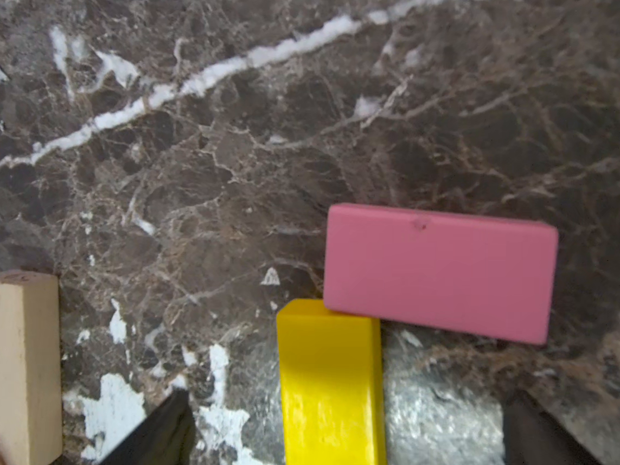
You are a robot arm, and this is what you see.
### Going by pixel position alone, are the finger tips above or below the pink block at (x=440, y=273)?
below

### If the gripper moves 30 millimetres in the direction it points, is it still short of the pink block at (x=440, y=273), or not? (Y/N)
N

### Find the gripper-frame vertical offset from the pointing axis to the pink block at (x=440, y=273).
up by 2.9 centimetres

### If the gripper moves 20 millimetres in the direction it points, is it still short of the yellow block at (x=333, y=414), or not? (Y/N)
N

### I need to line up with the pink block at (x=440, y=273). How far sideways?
right by 2.5 centimetres

